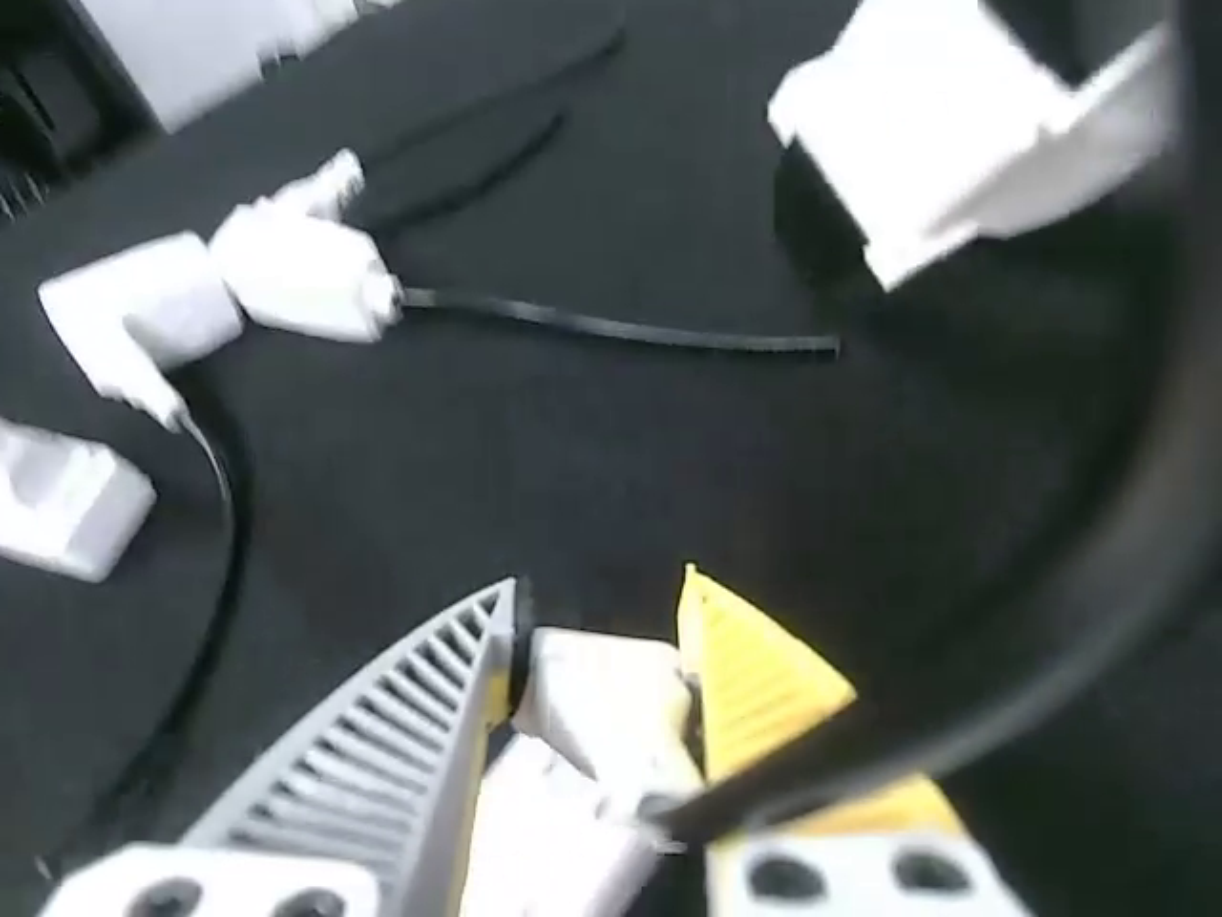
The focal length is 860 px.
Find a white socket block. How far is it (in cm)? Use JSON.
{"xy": [73, 501], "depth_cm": 22.1}
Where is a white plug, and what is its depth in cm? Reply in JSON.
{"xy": [146, 310], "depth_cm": 26.0}
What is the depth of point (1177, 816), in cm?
15.3
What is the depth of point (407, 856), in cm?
7.7
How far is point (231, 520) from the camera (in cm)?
23.1
